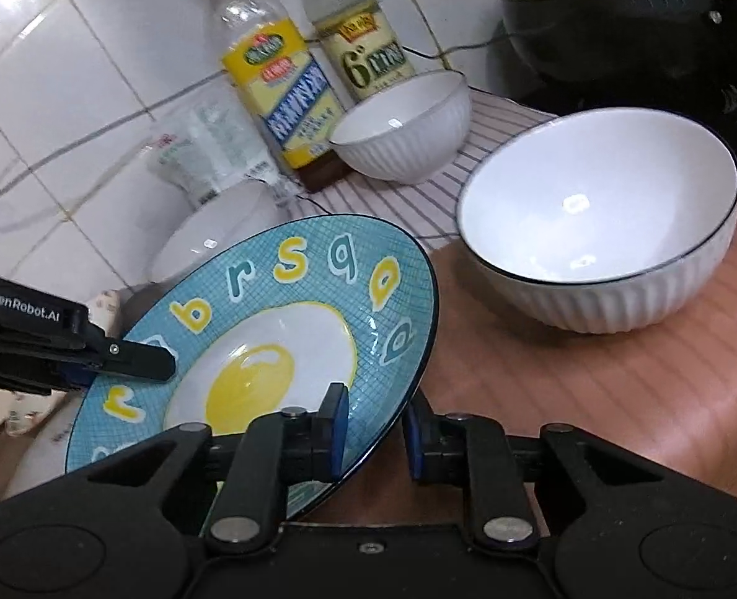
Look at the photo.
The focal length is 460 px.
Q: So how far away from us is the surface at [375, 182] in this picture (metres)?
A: 0.393 m.
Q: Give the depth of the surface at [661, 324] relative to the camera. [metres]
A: 0.167 m.
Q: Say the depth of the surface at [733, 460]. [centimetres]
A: 11.6 cm.
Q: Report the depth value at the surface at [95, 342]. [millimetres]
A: 191 mm.
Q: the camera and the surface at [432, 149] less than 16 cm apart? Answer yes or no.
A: No.
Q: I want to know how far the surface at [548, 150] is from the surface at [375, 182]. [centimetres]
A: 21.0 cm.
